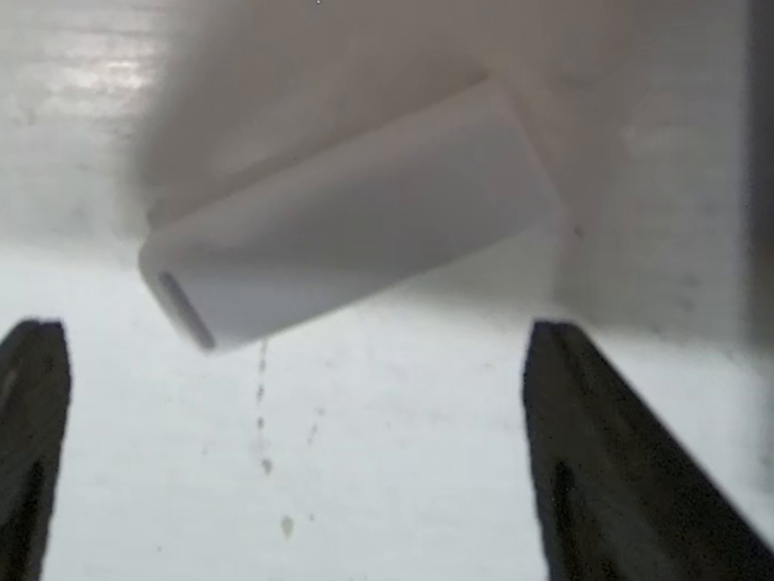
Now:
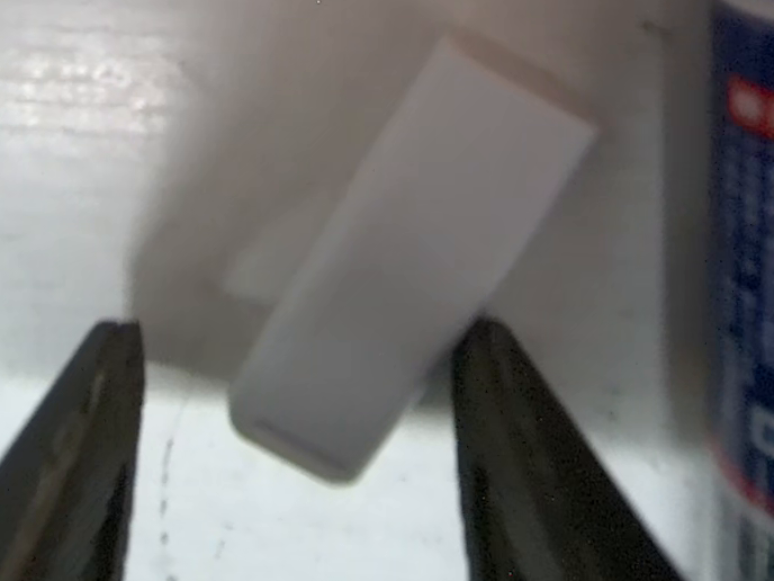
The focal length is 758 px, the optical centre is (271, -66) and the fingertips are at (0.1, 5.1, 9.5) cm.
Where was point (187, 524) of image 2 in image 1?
[282, 408]
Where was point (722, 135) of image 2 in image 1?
out of view
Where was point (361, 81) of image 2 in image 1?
out of view
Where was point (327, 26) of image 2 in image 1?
out of view
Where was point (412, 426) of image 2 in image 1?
[497, 316]
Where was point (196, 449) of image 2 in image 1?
[294, 338]
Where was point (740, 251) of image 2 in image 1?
out of view
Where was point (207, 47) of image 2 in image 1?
out of view
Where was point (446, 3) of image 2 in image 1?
out of view
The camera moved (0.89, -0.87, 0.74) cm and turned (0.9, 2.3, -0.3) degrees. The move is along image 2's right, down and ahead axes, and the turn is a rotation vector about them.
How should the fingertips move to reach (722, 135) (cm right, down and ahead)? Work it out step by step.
Match in image 1: out of view, so can't triangulate
Estimated depth ~ 7.9 cm
Right of the camera ~ 4.7 cm
Down from the camera ~ 1.9 cm
From the fingertips = (right, down, depth) - fingertips = (4.7, 1.9, 7.9) - (0.1, 5.1, 9.5) = (4.6, -3.2, -1.6) cm
Is that point where the fingertips would close? no
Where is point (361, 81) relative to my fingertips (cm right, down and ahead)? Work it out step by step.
Match in image 1: out of view, so can't triangulate
Estimated depth ~ 9.1 cm
Right of the camera ~ 1.1 cm
Down from the camera ~ 1.6 cm
From the fingertips = (right, down, depth) - fingertips = (1.1, 1.6, 9.1) - (0.1, 5.1, 9.5) = (1.0, -3.5, -0.4) cm
Is that point where the fingertips would close? no
